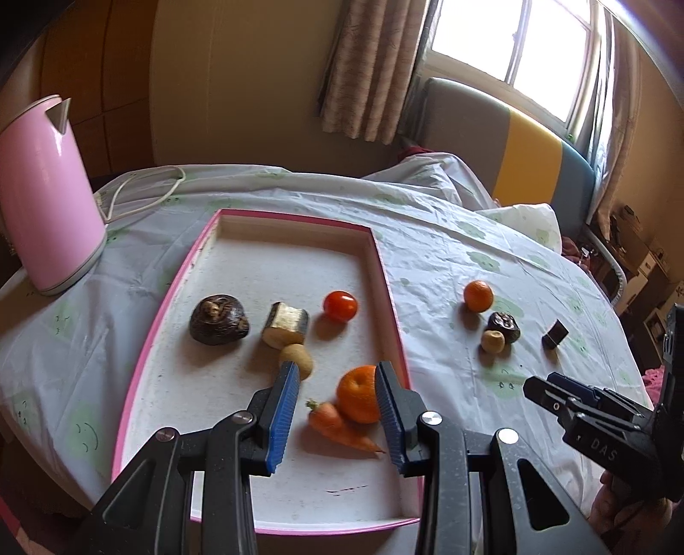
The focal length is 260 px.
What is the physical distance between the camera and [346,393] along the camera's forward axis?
16.1 cm

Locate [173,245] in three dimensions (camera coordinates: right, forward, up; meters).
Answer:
(-0.194, 0.266, 0.063)

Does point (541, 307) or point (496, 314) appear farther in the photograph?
point (541, 307)

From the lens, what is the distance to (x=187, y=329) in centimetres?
19.5

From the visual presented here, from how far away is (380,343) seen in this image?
226 millimetres

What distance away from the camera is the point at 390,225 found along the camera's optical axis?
14.85 inches

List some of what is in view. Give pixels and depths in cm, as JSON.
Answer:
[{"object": "tray", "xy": [313, 260], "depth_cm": 28.6}]

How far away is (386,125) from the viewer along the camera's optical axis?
88.2cm

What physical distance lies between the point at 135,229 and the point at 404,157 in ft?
2.772

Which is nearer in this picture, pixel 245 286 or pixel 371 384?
pixel 371 384

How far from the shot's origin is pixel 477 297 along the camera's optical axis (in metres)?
0.266

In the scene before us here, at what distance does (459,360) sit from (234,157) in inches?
55.83

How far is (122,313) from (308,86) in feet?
3.996

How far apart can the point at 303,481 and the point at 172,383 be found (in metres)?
0.117

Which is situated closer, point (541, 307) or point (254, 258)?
point (254, 258)

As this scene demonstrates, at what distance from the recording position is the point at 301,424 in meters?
0.165

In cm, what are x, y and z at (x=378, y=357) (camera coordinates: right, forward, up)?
(3.5, 21.6, -5.0)

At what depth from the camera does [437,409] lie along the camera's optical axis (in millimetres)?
190
